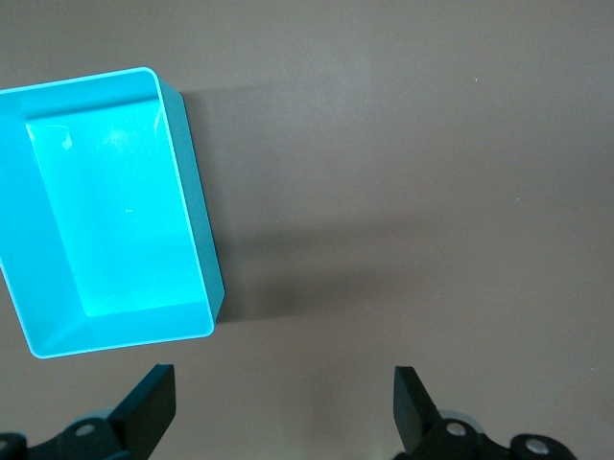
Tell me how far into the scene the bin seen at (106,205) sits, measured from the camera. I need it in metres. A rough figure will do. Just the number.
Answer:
0.53
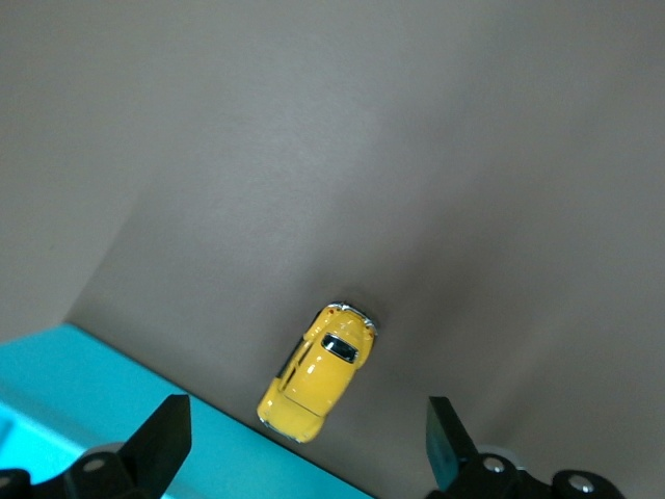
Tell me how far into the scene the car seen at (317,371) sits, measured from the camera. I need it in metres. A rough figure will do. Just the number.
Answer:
0.27
